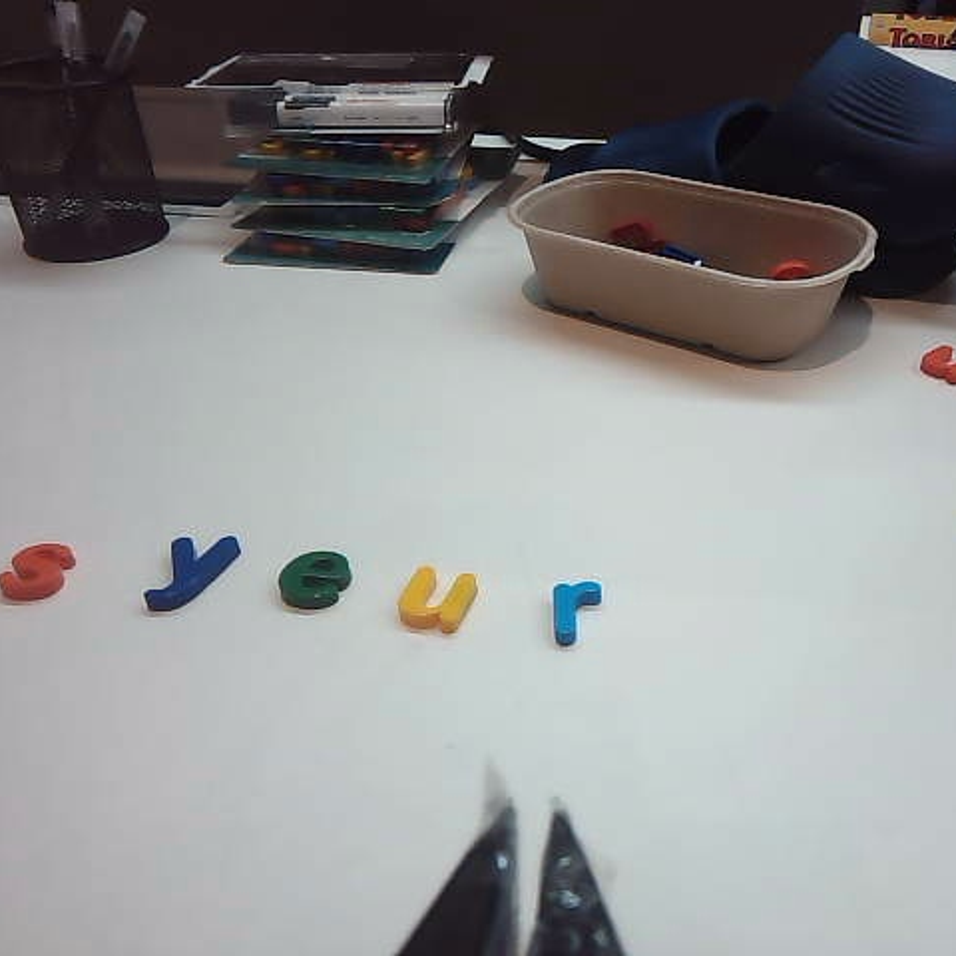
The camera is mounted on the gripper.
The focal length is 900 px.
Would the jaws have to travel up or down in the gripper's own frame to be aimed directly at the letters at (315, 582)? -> Down.
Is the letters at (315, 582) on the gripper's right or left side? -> left
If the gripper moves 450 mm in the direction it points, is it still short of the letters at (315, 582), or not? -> No.
